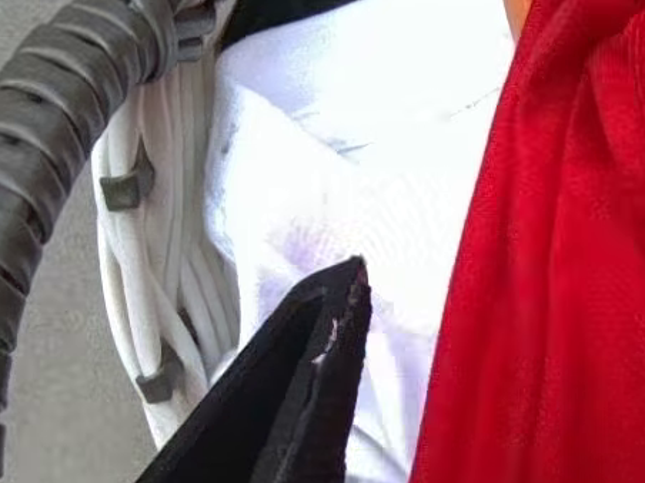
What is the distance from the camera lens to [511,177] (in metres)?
0.16

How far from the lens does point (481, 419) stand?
162 millimetres

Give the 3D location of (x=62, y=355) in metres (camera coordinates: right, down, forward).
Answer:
(-0.131, 0.061, 0.522)

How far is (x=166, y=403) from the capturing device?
0.596 feet

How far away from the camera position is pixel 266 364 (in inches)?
4.10

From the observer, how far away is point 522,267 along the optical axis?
0.516ft

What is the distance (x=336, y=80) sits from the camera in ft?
0.61

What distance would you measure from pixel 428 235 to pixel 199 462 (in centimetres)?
9.3

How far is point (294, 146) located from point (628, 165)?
0.202 ft

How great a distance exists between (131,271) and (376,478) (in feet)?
0.22

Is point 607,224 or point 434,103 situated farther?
point 434,103

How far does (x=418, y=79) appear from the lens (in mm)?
183

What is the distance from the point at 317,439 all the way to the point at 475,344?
0.07 metres

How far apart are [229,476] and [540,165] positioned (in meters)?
0.09

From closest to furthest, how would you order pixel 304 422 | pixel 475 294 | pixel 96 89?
pixel 304 422 → pixel 96 89 → pixel 475 294

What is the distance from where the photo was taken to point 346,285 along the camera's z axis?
0.12m

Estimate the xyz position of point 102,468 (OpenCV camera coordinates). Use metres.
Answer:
(-0.120, 0.128, 0.548)

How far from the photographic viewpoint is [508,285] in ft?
0.53

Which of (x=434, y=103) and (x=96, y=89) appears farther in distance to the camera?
(x=434, y=103)

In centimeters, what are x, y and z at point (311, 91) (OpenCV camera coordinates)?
(-0.1, -2.8, 18.4)

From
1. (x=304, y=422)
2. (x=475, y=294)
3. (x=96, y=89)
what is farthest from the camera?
(x=475, y=294)
